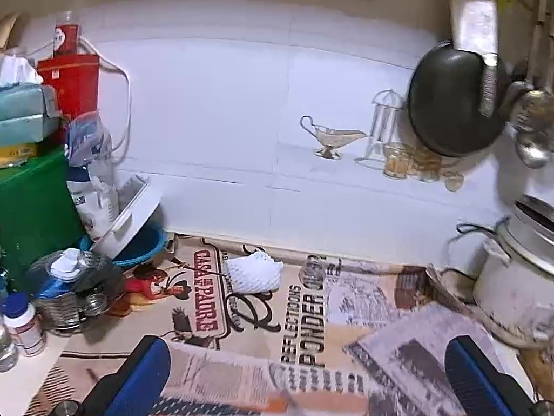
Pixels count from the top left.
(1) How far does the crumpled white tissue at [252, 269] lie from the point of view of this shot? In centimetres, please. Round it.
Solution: 61
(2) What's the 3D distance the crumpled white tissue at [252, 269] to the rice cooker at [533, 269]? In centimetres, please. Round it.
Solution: 53
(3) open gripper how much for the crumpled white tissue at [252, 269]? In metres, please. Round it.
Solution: 0.11
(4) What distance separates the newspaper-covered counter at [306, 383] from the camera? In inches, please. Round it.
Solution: 18
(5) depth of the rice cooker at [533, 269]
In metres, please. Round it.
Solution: 0.51
